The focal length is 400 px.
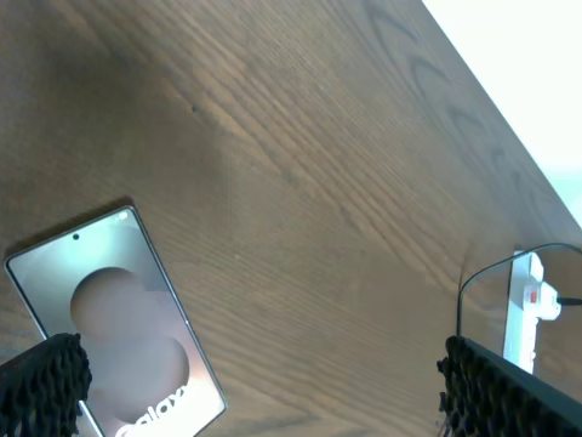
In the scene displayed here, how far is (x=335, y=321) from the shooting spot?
379mm

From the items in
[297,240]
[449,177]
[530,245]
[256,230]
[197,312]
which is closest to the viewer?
[197,312]

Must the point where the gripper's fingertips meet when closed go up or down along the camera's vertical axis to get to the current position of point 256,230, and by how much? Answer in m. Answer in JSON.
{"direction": "up", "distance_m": 0.024}

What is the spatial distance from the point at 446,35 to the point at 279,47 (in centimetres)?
34.3

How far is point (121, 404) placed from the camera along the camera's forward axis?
238 mm

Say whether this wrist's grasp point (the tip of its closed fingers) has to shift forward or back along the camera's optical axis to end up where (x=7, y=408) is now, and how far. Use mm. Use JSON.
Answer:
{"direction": "back", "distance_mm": 26}

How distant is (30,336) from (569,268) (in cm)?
99.2

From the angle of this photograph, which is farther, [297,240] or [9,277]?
[297,240]

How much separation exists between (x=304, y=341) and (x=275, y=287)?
0.197ft

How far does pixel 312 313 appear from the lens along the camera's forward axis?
1.182 feet

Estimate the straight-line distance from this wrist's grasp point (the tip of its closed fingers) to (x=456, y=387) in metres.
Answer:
0.048

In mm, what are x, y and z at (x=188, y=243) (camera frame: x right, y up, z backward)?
(-75, -18, -285)

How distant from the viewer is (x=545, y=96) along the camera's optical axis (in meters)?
0.635

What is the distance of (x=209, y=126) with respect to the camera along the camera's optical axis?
0.999 feet

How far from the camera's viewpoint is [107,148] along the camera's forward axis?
0.827 feet

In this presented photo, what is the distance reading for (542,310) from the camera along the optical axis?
0.601 meters

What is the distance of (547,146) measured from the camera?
738 mm

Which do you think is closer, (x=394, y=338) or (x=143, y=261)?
(x=143, y=261)

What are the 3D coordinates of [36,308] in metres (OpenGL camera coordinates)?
(-0.143, -0.051, -0.213)

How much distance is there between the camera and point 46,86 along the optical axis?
23.1 cm

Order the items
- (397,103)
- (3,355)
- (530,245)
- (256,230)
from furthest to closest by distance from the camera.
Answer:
(530,245) > (397,103) > (256,230) > (3,355)

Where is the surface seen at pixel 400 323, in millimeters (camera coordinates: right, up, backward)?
(123, -118, -448)

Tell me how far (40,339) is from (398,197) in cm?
37.6

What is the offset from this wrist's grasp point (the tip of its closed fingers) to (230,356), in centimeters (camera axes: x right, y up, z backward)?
(-4.1, -7.2, -20.6)

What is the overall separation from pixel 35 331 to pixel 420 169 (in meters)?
0.437

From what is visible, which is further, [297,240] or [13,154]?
[297,240]

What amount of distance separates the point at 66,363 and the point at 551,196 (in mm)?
951
